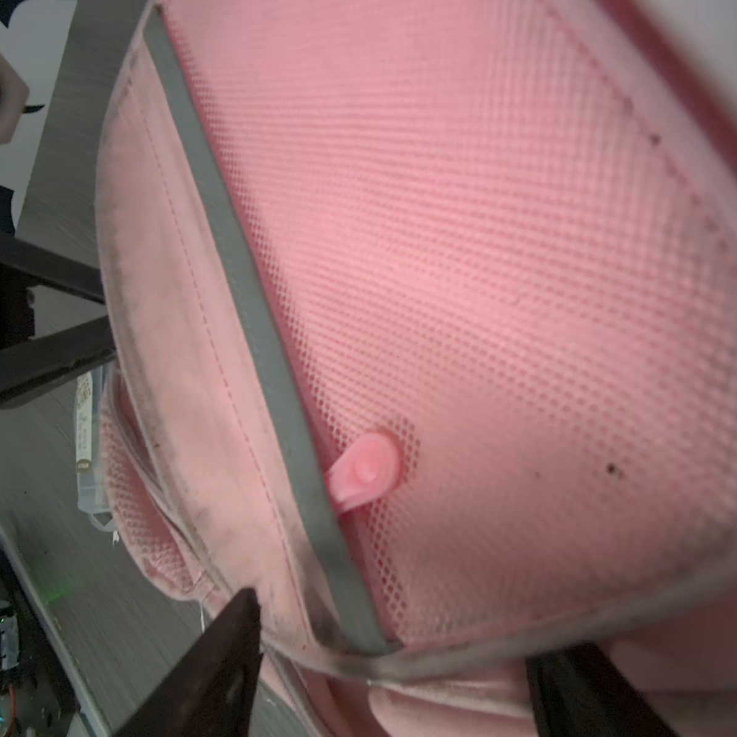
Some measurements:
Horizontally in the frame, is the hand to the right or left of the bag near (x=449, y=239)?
left
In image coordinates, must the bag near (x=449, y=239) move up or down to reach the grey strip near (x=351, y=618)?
down
